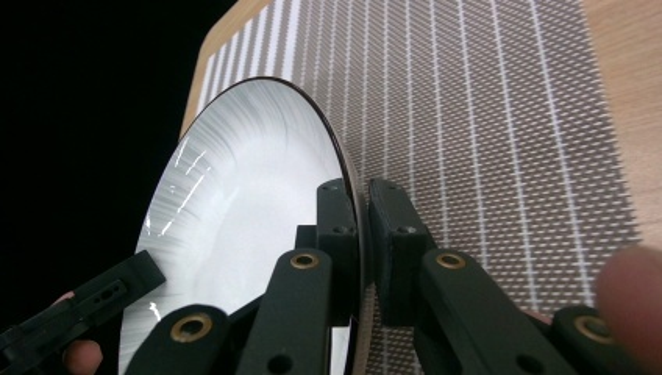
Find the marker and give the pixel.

I don't see any marker in this image.

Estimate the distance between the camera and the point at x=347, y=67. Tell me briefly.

From the lens, the point at x=347, y=67 is about 18.7cm away.

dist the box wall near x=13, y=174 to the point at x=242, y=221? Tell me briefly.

I don't see any box wall in this image.

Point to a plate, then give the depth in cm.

x=242, y=203, 19.5cm

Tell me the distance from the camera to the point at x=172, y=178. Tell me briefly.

The camera depth at the point at x=172, y=178 is 20.9cm.

